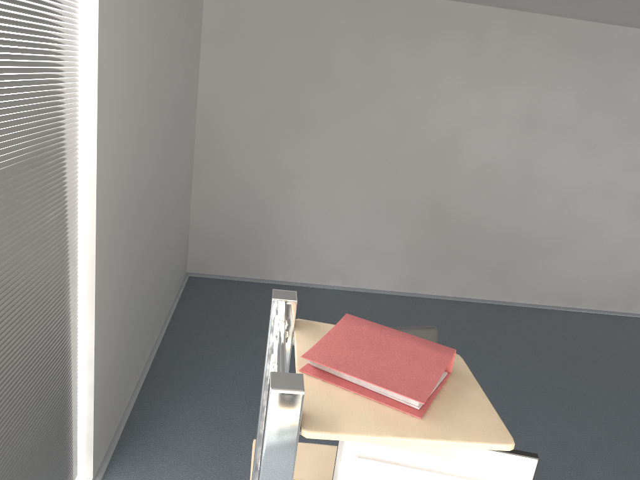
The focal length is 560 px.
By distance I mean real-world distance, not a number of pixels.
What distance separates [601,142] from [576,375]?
2.48 metres

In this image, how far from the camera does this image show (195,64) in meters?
4.98

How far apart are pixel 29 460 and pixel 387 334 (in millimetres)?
1586

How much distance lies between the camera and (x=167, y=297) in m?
4.74

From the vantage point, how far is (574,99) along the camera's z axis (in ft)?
18.4

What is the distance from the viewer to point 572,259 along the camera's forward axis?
20.1 feet

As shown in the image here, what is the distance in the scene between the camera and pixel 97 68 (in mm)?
2304

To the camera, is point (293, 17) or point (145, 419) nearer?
point (145, 419)

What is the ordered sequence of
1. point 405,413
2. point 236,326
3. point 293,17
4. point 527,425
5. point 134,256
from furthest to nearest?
point 293,17 → point 236,326 → point 527,425 → point 134,256 → point 405,413

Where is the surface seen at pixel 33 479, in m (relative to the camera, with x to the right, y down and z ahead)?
(-1.15, 0.96, 2.23)

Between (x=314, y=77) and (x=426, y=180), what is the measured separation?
153 centimetres

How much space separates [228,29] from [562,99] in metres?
3.35

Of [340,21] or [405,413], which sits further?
[340,21]

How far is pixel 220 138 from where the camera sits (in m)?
5.46

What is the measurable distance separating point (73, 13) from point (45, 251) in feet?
3.06

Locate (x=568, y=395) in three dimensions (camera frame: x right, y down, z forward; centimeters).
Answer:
(198, 124, 444)

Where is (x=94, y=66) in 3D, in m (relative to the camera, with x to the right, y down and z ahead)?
(-0.93, -0.71, 2.30)

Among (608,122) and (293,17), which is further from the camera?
(608,122)

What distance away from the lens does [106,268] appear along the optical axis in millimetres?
2733

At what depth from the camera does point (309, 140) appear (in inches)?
218

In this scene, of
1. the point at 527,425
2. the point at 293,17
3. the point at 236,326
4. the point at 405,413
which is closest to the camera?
the point at 405,413

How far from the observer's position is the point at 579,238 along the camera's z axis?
19.8ft

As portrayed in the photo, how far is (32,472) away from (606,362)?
4747mm
